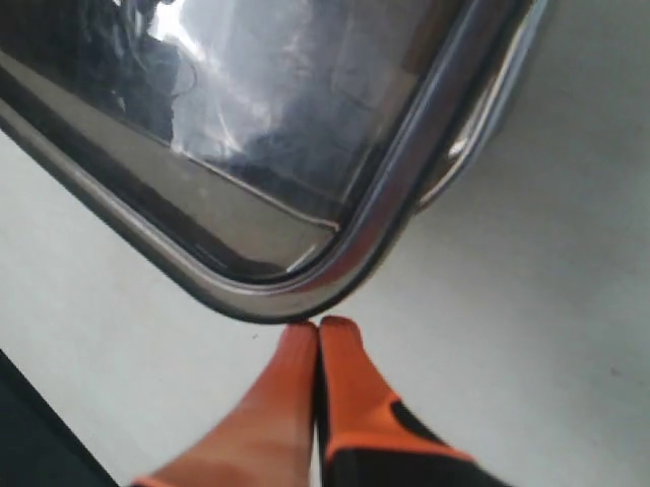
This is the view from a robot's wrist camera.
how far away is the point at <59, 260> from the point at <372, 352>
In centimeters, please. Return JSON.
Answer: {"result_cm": 23.8}
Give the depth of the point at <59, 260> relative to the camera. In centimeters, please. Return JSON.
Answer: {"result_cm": 33.6}
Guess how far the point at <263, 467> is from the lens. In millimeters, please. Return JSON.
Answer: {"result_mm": 62}
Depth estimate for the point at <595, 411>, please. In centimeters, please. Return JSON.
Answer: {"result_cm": 15.7}
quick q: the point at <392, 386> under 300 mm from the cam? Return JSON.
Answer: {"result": true}
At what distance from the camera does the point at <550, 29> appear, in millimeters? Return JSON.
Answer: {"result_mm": 151}
